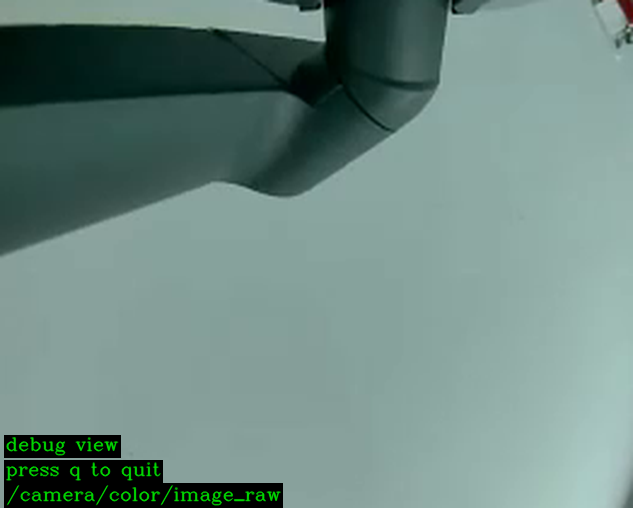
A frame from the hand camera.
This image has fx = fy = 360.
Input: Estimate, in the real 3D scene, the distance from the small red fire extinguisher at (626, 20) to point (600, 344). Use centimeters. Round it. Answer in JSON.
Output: {"value_cm": 110}
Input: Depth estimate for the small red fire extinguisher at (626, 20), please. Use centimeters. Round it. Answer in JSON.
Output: {"value_cm": 80}
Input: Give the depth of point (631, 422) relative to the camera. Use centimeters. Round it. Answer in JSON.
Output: {"value_cm": 91}
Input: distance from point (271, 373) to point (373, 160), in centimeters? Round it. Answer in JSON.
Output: {"value_cm": 19}
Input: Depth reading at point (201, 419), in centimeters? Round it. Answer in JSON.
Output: {"value_cm": 24}
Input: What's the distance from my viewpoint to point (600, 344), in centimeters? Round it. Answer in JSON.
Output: {"value_cm": 68}
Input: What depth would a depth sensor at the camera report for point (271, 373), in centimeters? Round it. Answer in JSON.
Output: {"value_cm": 26}
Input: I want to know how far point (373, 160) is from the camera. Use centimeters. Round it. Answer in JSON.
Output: {"value_cm": 31}
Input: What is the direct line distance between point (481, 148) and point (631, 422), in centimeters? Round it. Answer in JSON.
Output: {"value_cm": 119}
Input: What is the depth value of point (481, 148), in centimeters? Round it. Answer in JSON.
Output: {"value_cm": 41}
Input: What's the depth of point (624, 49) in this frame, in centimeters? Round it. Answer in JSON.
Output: {"value_cm": 95}
